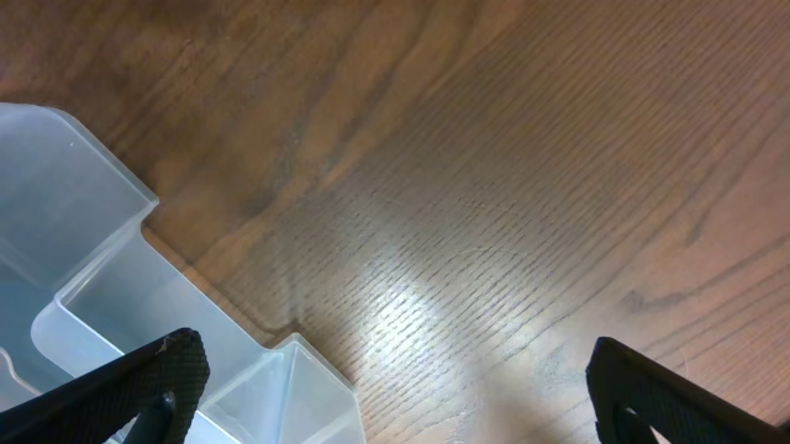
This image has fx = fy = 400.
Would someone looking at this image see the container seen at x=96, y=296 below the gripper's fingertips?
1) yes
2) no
2
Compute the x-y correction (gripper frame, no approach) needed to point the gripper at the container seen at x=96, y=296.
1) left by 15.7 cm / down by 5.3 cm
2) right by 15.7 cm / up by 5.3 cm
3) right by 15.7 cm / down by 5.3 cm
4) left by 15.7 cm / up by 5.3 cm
1
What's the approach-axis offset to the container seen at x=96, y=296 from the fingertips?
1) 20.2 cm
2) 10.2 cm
2
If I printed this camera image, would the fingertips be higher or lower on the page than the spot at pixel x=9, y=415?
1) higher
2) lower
1
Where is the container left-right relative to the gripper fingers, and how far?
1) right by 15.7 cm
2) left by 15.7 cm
2
